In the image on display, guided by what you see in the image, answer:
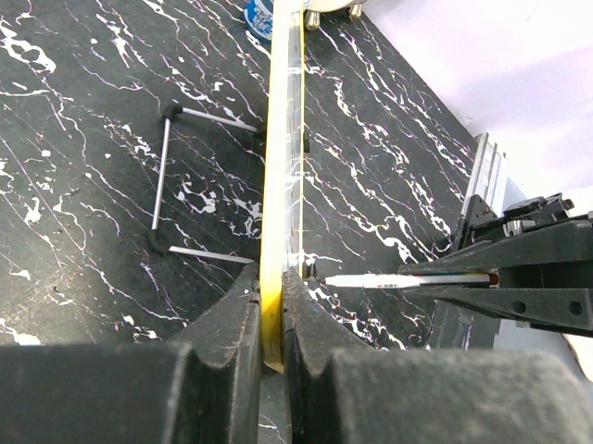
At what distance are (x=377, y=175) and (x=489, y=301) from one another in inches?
13.06

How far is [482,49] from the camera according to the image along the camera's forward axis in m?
0.713

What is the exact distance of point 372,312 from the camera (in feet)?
1.546

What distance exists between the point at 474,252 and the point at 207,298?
224 millimetres

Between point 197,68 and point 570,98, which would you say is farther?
point 570,98

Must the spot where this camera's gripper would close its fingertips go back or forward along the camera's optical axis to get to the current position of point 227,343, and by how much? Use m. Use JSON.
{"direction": "back", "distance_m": 0.072}

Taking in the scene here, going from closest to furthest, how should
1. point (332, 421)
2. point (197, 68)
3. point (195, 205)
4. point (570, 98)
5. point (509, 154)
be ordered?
point (332, 421) → point (195, 205) → point (197, 68) → point (570, 98) → point (509, 154)

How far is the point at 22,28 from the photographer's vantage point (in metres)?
0.344

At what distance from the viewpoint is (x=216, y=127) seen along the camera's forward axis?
0.433 m

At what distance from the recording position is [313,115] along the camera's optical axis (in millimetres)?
536

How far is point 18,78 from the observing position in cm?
32.7

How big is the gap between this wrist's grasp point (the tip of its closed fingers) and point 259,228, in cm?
27.3

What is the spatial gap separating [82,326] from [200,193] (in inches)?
6.35

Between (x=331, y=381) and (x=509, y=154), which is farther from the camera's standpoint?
(x=509, y=154)

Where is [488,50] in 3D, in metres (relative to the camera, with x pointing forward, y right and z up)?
(0.708, 0.333, 0.299)

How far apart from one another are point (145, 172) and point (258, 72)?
219 millimetres

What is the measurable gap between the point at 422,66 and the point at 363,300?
0.513m

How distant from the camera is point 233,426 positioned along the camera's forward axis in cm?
6.2

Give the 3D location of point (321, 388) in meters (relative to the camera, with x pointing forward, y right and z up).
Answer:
(0.033, 0.002, -0.014)

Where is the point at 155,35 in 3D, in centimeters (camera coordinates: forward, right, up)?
(42.8, -15.4, 20.3)

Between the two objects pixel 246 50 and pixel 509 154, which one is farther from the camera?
pixel 509 154

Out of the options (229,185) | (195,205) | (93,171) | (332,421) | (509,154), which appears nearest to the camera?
(332,421)

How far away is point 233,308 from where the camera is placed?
99 mm

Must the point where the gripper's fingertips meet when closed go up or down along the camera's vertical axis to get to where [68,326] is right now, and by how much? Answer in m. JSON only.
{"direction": "down", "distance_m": 0.059}

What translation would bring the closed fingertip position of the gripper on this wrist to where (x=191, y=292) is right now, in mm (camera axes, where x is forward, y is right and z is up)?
(203, -84, -44)

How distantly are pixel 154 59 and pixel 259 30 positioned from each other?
16.4 cm

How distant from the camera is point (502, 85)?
74.1cm
